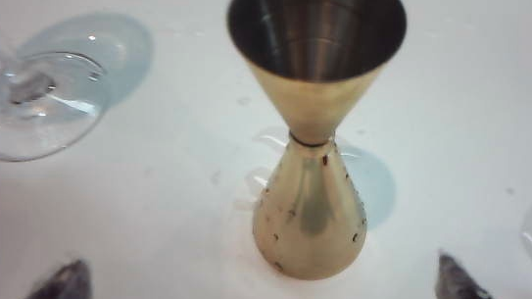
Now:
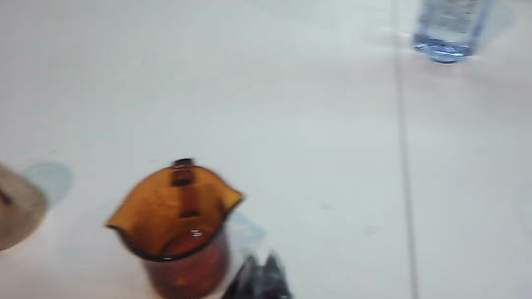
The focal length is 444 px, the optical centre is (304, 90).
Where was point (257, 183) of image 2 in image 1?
out of view
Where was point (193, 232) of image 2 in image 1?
out of view
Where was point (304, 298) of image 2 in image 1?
out of view
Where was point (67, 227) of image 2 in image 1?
[395, 277]
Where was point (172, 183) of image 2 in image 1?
out of view
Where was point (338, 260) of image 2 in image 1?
out of view
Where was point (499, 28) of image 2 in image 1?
out of view
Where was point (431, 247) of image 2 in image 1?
out of view
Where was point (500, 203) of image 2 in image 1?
out of view
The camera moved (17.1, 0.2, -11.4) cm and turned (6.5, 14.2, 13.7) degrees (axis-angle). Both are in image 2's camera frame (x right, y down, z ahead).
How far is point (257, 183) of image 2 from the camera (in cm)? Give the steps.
In image 1: out of view, so can't triangulate
Estimated depth ~ 32.8 cm
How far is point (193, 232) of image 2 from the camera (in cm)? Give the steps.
In image 1: out of view, so can't triangulate
Estimated depth ~ 29.6 cm
